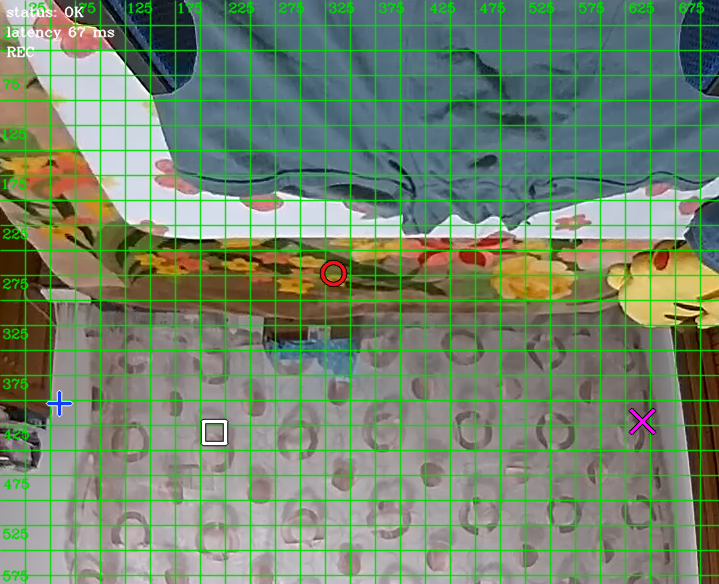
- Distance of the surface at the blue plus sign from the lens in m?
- 2.02m
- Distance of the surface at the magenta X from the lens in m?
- 2.09m
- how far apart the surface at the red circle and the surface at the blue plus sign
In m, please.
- 1.35m
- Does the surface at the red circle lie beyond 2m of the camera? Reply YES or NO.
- NO
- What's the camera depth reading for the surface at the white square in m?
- 2.04m
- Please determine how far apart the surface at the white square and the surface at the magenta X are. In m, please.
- 1.54m
